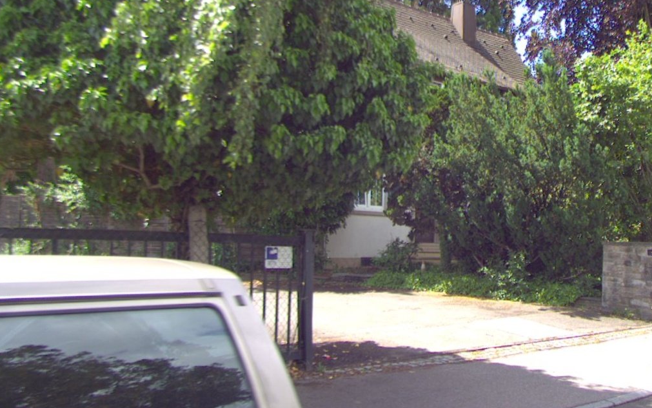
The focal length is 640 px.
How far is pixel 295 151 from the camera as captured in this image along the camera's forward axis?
5.47 meters

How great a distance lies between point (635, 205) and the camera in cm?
1348

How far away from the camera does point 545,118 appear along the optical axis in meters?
11.6

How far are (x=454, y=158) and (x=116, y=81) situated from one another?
9.18m

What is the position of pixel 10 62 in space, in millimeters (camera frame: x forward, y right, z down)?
(5117, -2254, -981)

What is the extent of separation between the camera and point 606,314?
35.2 feet

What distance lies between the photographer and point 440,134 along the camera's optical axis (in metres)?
12.9

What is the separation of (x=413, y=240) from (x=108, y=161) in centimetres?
1397

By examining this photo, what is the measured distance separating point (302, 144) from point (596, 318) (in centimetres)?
727

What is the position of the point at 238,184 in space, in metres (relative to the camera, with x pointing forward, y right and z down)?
(6.14, -0.78, -0.17)

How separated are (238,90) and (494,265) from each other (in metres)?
10.7

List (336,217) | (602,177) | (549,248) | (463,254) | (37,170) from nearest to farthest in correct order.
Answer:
(37,170) < (602,177) < (549,248) < (463,254) < (336,217)

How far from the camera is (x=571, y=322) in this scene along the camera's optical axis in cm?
988

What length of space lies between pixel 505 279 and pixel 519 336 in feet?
13.6

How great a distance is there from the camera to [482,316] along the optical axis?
33.5 feet

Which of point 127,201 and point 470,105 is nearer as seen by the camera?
point 127,201

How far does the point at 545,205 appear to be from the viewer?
1218 cm

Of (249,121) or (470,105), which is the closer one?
(249,121)

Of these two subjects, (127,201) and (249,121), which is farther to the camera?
(127,201)

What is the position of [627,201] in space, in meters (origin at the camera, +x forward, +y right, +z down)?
(13.56, 6.73, -0.08)

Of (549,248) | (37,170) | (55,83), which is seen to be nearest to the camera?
(55,83)

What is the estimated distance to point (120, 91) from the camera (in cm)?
491

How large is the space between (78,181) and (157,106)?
227 centimetres
